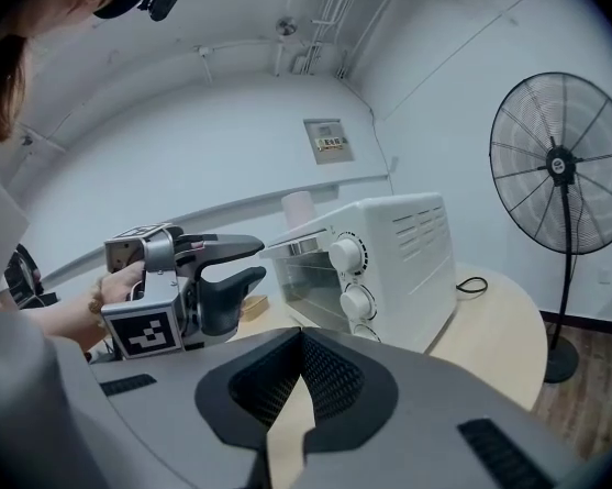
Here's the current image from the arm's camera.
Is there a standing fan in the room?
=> Yes, a black standing fan is on the right.
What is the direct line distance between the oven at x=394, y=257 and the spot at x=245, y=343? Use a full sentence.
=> From the oven at x=394, y=257 to the spot at x=245, y=343 it is 6.6 in.
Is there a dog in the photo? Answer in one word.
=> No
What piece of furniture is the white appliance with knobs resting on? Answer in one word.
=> Table
